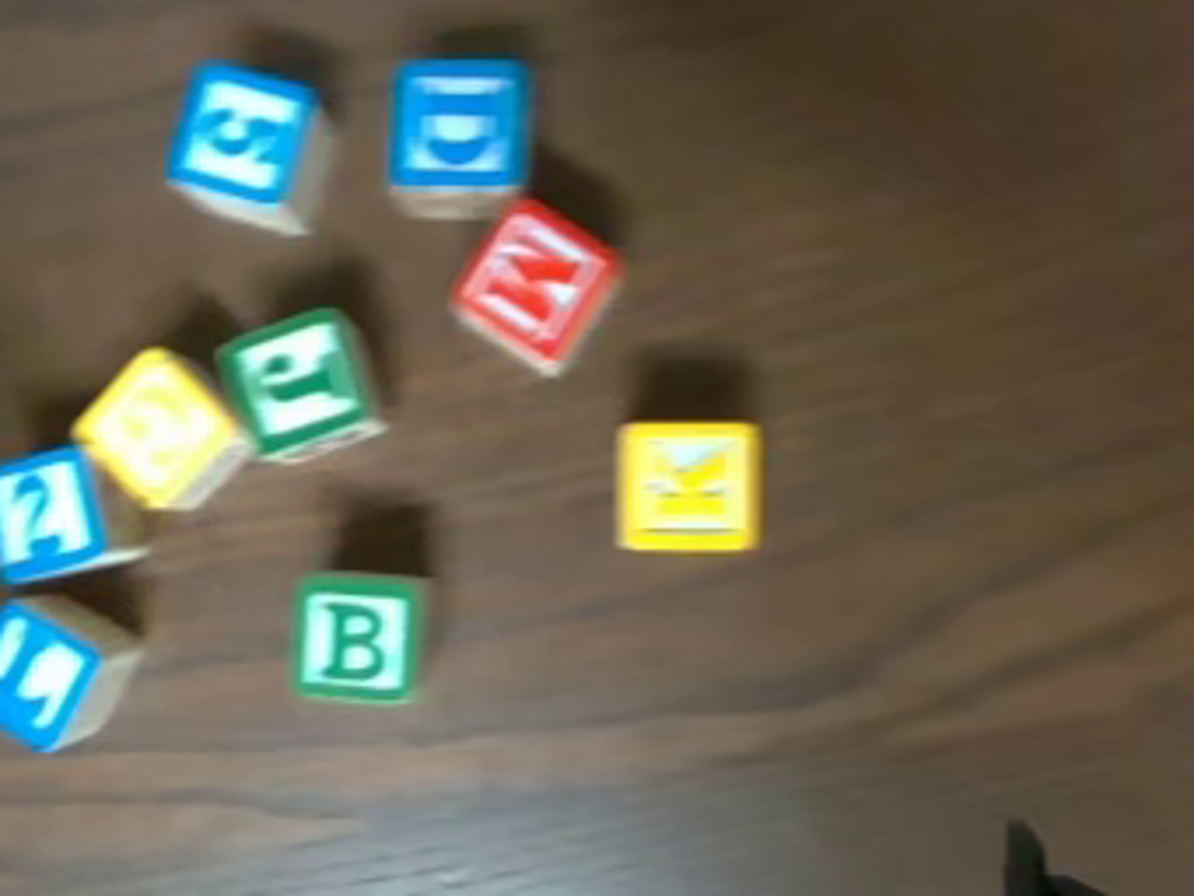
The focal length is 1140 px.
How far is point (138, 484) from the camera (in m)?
0.29
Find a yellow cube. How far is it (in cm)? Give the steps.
Location: (691, 463)
Edge pixels: (621, 488), (758, 488)
Span in the image = 758 - 621 = 137 px
Physical span ≈ 3.2 cm
Distance from the camera = focal length × physical span / span in the image = 1140 × 3.2 / 137 = 26.6 cm
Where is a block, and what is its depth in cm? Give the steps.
Location: (50, 666)
Edge pixels: (18, 735), (82, 607)
Span in the image = √((82 - 18)² + (735 - 607)²) = 143 px
Physical span ≈ 3.7 cm
Distance from the camera = focal length × physical span / span in the image = 1140 × 3.7 / 143 = 29.5 cm
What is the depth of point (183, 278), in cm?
31.5
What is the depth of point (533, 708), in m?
0.31
